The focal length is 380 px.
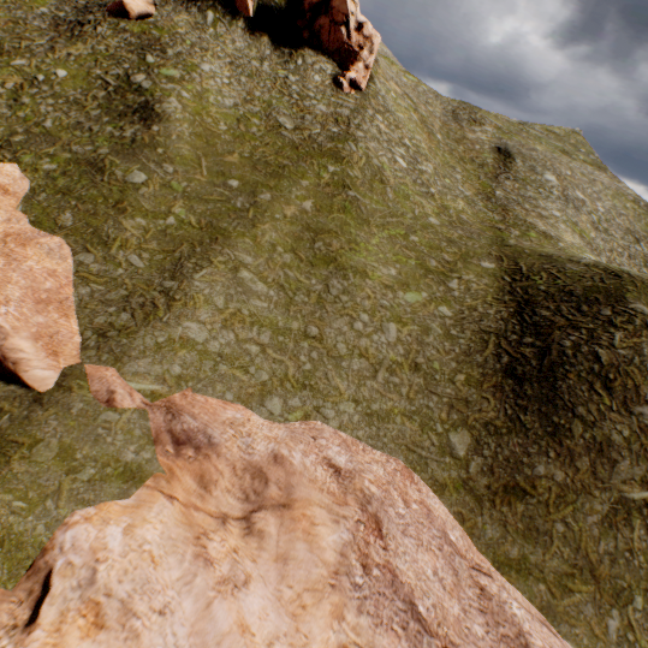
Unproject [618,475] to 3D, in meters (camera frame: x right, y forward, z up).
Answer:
(15.45, 19.89, -7.89)

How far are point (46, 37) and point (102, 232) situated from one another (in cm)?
2514

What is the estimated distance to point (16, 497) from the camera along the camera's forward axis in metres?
14.6

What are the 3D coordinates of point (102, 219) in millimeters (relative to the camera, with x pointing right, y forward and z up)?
(-13780, 24354, 6595)

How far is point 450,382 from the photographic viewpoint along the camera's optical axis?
2305 cm

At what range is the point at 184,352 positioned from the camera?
1960 cm

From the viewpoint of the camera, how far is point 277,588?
1423cm

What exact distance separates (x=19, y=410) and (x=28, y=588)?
6737 millimetres

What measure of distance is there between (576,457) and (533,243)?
21332 millimetres

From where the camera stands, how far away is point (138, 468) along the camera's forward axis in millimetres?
16286

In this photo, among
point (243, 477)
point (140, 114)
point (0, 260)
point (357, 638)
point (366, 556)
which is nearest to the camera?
point (357, 638)

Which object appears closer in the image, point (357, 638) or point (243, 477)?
point (357, 638)

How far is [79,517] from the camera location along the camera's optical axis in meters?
14.7

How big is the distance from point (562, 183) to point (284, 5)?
40117 millimetres

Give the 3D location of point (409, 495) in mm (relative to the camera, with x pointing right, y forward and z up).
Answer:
(3958, 17856, -7851)

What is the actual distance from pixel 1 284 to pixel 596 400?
3161 centimetres

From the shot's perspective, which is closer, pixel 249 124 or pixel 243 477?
pixel 243 477

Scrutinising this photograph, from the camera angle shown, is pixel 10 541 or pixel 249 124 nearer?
pixel 10 541

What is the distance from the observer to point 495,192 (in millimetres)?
42791

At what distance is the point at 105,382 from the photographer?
1768cm

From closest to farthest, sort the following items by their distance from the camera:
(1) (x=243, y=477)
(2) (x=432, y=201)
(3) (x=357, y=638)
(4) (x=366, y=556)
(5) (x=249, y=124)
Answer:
(3) (x=357, y=638) < (4) (x=366, y=556) < (1) (x=243, y=477) < (5) (x=249, y=124) < (2) (x=432, y=201)

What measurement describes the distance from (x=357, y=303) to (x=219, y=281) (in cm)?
867

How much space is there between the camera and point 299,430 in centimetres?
1884
